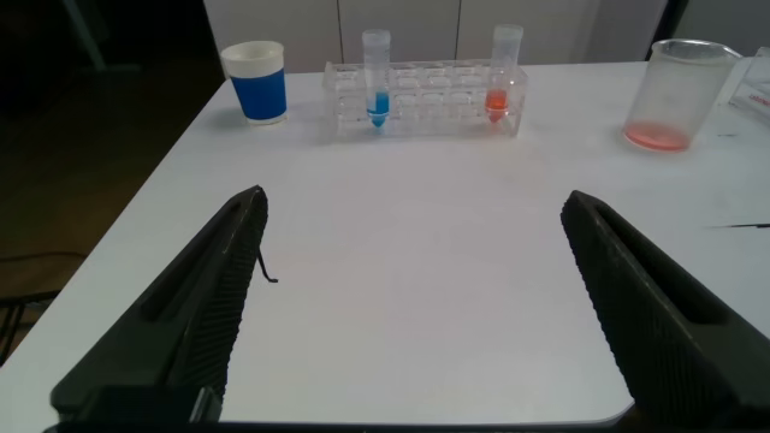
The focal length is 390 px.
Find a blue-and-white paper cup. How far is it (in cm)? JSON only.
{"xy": [253, 76], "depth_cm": 47.9}
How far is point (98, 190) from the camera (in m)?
1.724
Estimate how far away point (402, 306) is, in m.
0.296
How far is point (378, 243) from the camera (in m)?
0.347
